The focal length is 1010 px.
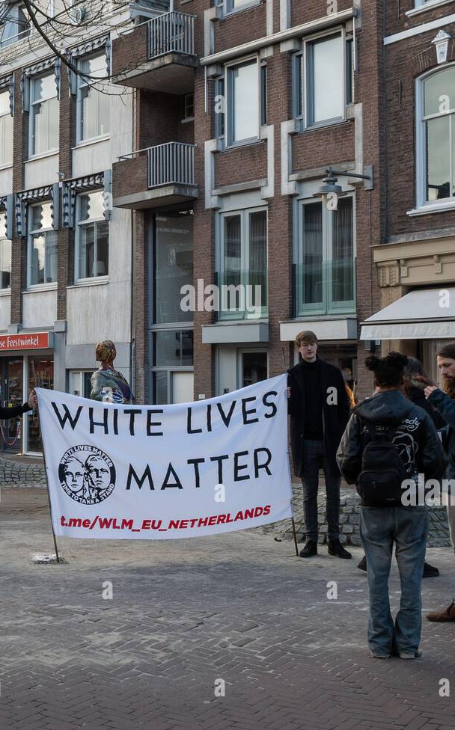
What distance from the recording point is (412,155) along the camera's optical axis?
717 inches

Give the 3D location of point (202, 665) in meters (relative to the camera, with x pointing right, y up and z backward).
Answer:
(-0.15, -1.85, -6.25)

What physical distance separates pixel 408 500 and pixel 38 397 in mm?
4313

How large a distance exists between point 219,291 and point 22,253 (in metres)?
8.58

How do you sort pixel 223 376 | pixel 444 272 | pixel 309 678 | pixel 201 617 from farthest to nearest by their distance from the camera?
pixel 223 376 → pixel 444 272 → pixel 201 617 → pixel 309 678

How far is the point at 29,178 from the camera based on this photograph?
28284mm

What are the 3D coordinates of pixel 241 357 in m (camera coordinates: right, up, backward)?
(0.30, 0.16, -21.99)

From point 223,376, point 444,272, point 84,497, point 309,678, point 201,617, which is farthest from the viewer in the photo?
point 223,376

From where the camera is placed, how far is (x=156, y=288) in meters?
24.2

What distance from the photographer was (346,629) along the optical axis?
7109mm

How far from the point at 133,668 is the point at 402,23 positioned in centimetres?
1519

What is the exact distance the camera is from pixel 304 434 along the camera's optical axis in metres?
9.90

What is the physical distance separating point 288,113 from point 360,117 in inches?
80.7

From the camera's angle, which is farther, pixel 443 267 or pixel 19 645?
pixel 443 267

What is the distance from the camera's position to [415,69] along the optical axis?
1807 cm

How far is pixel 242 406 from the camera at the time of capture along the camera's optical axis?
977cm

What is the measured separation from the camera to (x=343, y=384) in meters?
9.95

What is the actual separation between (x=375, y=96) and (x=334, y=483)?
1097 centimetres

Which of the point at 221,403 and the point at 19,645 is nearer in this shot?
the point at 19,645

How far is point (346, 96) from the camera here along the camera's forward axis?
765 inches

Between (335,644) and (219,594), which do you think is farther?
(219,594)

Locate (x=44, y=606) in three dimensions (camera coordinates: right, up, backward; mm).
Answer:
(-1405, -1852, -7778)

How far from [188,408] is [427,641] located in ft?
11.7
